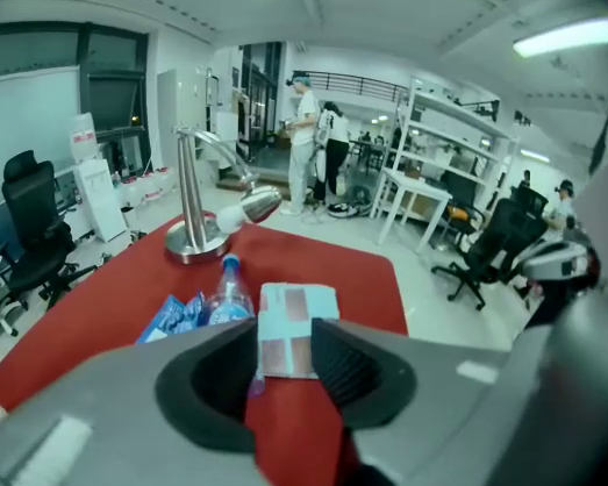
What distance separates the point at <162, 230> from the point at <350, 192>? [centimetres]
296.9 centimetres.
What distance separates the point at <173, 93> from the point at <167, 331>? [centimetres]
270.4 centimetres.
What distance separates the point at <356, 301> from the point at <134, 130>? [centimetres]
318.3 centimetres.
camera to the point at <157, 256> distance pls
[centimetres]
29.7 centimetres.
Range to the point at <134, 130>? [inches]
58.5 inches.
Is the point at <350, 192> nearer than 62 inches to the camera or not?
No.
